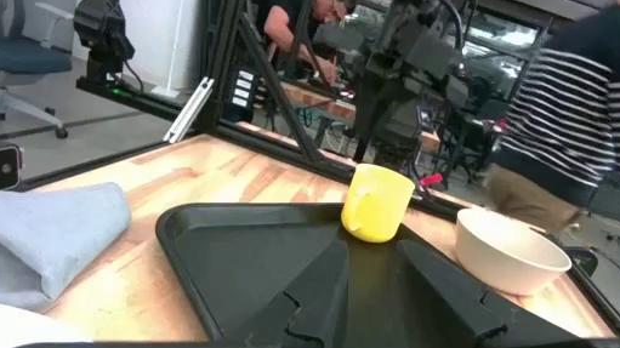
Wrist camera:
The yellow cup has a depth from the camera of twenty inches.
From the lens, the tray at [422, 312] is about three inches away.
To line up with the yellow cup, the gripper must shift right.
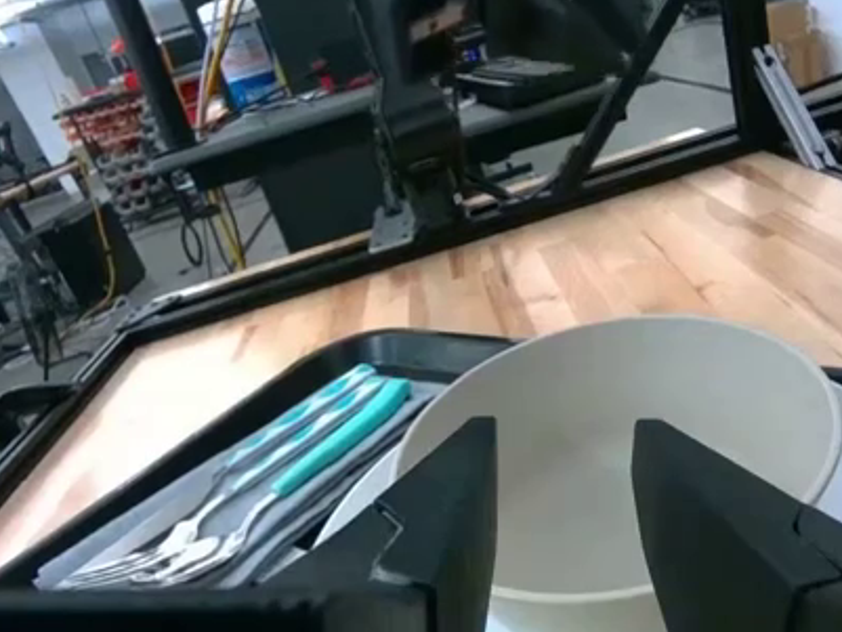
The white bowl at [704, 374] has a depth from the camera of twelve inches.
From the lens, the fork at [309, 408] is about nineteen inches away.
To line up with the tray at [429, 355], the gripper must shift left.
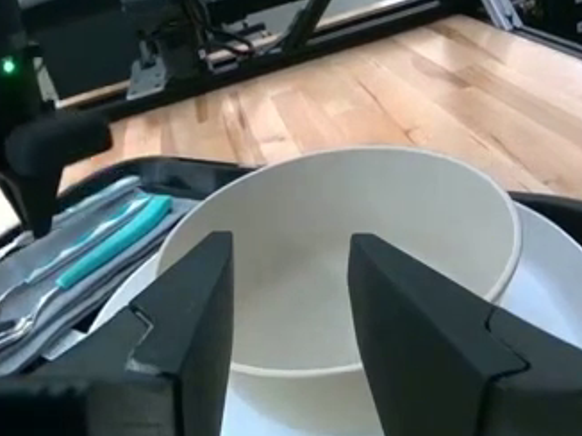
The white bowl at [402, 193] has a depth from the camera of twelve inches.
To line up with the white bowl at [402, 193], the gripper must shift right.
